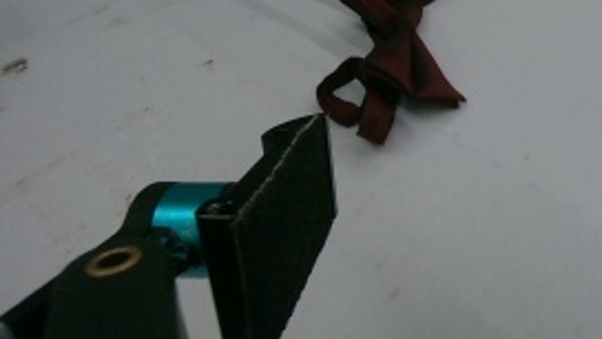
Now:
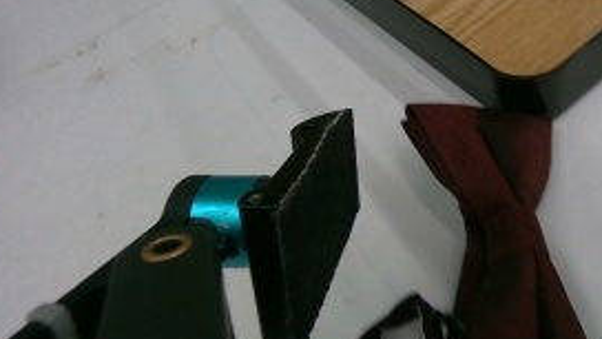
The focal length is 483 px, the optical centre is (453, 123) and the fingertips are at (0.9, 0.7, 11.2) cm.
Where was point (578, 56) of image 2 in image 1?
out of view
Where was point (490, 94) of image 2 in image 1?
out of view
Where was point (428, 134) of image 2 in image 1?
out of view
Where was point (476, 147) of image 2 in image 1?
[382, 2]
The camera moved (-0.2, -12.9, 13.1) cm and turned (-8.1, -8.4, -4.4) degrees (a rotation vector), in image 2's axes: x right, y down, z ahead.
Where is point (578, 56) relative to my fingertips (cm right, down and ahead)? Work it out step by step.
Match in image 1: out of view, so can't triangulate
Estimated depth ≈ 17.7 cm
Right of the camera = (x - centre x) · depth / focal length = (578 - 453) · 17.7 / 483 = 4.6 cm
Down from the camera = (y - centre y) · depth / focal length = (56 - 123) · 17.7 / 483 = -2.5 cm
Offset = (right, down, depth) - fingertips = (4.6, -2.5, 17.7) - (0.9, 0.7, 11.2) = (3.7, -3.2, 6.5) cm
If I closed now, would that point be between the fingertips? no
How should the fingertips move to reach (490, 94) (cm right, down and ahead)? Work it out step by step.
Match in image 1: out of view, so can't triangulate
Estimated depth ≈ 19.2 cm
Right of the camera = (x - centre x) · depth / focal length = (490 - 453) · 19.2 / 483 = 1.5 cm
Down from the camera = (y - centre y) · depth / focal length = (94 - 123) · 19.2 / 483 = -1.2 cm
Offset = (right, down, depth) - fingertips = (1.5, -1.2, 19.2) - (0.9, 0.7, 11.2) = (0.6, -1.9, 8.0) cm
If I closed now, would that point be between the fingertips? no
